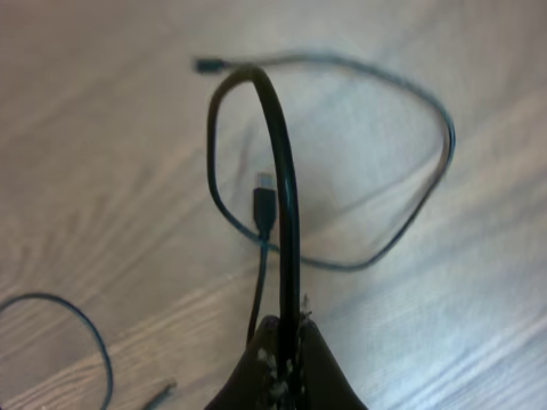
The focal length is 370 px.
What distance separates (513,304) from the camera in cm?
30.9

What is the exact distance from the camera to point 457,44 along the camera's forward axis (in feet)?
0.978

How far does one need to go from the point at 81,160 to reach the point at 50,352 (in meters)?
0.190

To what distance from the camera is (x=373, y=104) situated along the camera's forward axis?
1.021ft

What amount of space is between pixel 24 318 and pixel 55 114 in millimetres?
198

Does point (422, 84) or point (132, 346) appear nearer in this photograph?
point (422, 84)

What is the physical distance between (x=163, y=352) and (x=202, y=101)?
0.771ft

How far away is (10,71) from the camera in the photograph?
0.351 meters

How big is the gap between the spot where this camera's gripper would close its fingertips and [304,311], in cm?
24.8

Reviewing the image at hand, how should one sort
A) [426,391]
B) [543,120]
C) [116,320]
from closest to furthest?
[543,120]
[426,391]
[116,320]

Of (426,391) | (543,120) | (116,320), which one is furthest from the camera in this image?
(116,320)

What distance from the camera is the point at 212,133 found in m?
0.331

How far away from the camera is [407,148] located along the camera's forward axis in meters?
0.310

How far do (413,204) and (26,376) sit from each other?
15.93 inches

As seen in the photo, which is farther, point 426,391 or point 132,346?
point 132,346

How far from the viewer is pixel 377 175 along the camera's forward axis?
0.316 metres

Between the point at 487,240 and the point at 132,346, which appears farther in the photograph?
the point at 132,346

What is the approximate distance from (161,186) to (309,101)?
0.500 feet

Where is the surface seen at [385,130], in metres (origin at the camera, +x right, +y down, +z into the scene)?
(0.096, -0.064, 0.311)

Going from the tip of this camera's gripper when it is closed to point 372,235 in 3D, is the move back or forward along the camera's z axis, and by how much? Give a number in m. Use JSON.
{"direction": "forward", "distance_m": 0.225}

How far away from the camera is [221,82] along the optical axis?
0.327 metres

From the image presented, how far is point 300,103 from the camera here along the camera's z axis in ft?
1.047

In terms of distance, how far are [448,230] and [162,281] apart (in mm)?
261

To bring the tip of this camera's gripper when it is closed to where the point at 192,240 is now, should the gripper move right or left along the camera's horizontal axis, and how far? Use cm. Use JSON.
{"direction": "left", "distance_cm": 7.8}

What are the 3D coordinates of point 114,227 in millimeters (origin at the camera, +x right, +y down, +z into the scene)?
(-146, 21, 350)

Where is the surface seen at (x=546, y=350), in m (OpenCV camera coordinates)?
(0.240, 0.128, 0.309)

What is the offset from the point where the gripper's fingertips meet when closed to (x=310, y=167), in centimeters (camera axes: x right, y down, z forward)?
(2.8, -6.6, 22.7)
